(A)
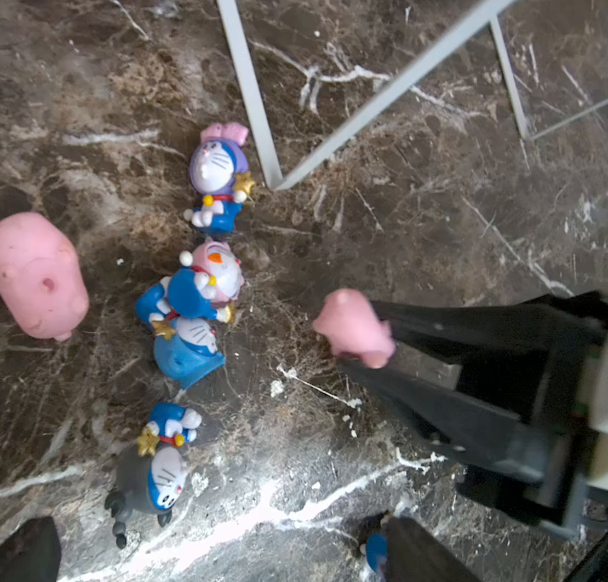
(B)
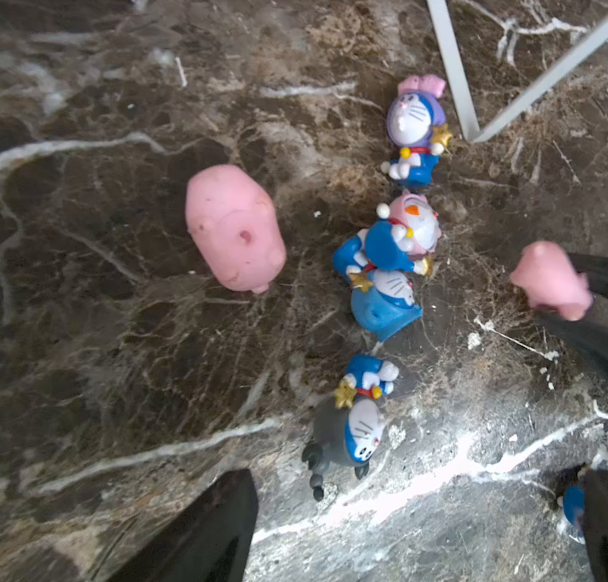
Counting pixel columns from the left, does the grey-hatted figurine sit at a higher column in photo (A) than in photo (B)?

no

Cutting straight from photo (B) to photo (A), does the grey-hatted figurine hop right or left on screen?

left

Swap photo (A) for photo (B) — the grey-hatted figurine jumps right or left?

right

